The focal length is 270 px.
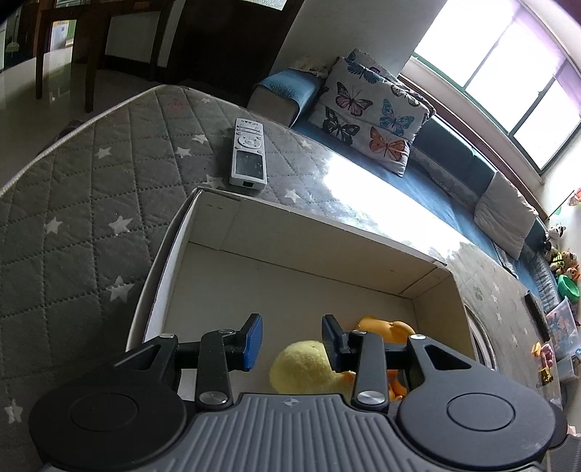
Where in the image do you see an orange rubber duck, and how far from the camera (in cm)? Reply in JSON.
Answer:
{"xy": [385, 326], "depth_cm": 20.7}

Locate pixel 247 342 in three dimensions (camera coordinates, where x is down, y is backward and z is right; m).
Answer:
(0.035, -0.103, -0.018)

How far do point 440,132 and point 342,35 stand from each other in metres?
0.90

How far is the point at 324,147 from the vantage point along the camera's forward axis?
0.47 meters

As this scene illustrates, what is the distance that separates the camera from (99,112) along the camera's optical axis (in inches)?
47.61

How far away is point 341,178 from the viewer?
0.42m

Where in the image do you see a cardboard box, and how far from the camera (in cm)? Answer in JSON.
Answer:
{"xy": [320, 221], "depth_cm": 21.4}

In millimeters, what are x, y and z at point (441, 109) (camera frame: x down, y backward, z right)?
(-1111, -1619, 1141)

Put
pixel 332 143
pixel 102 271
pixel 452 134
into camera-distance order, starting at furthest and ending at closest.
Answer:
pixel 452 134 → pixel 332 143 → pixel 102 271

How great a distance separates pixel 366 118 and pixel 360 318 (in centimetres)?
134.5

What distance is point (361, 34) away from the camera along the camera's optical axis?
1.24 m

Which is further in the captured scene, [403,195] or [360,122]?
[360,122]

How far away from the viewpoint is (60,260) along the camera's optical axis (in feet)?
0.56

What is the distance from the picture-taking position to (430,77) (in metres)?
1.70

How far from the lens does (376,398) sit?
0.06 metres

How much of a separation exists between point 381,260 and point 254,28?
204.3cm

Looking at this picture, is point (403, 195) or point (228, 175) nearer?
point (228, 175)

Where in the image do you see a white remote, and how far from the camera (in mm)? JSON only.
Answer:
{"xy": [248, 154], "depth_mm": 334}

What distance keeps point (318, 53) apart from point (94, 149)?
1701 millimetres

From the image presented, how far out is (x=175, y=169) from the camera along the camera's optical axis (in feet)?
0.94

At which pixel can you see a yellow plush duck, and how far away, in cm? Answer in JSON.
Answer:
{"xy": [301, 366], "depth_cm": 16.4}

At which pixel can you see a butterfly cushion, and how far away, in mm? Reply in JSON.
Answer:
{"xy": [367, 116], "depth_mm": 1284}
